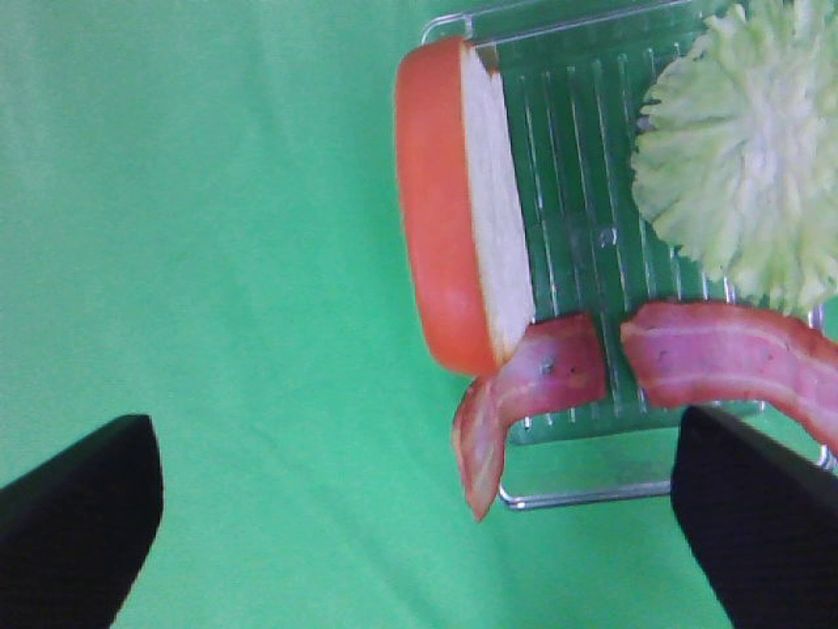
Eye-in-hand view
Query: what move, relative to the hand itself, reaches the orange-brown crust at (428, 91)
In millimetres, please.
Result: right by 4, up by 60, forward by 73
